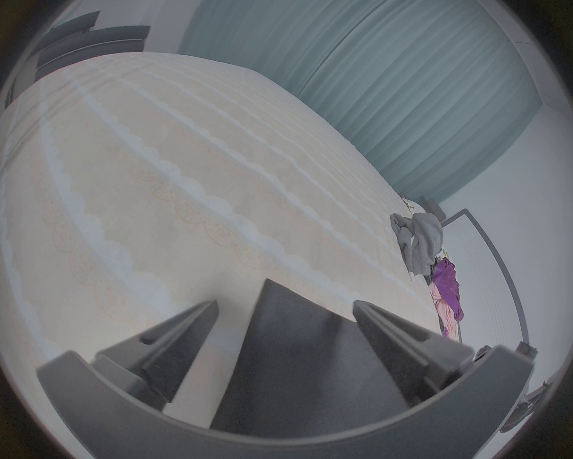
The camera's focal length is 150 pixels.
**Question:** I want to know how far the point at (310, 168) is from the camera.
a. 18 cm b. 26 cm
**Answer:** b. 26 cm

**Question:** Going by depth from the camera, is the point at (340, 263) the nearer one relative to the point at (335, 165)?
a. No b. Yes
**Answer:** b. Yes

**Question:** Looking at this photo, is the point at (220, 359) or the point at (258, 176) farther from where the picture was taken?
a. the point at (220, 359) b. the point at (258, 176)
**Answer:** b. the point at (258, 176)

**Question:** i need the depth for the point at (379, 247)
a. 26 cm b. 52 cm
**Answer:** a. 26 cm

**Question:** How far does the point at (396, 341) lie from the point of view of this shot?
a. 5 cm b. 3 cm
**Answer:** a. 5 cm

**Question:** How far do you reckon the point at (335, 165) is from the point at (310, 168)?
a. 26 cm b. 14 cm c. 8 cm
**Answer:** b. 14 cm

**Question:** Quick check: how far is the point at (258, 176) from the point at (379, 247)?
a. 37 cm b. 24 cm
**Answer:** b. 24 cm

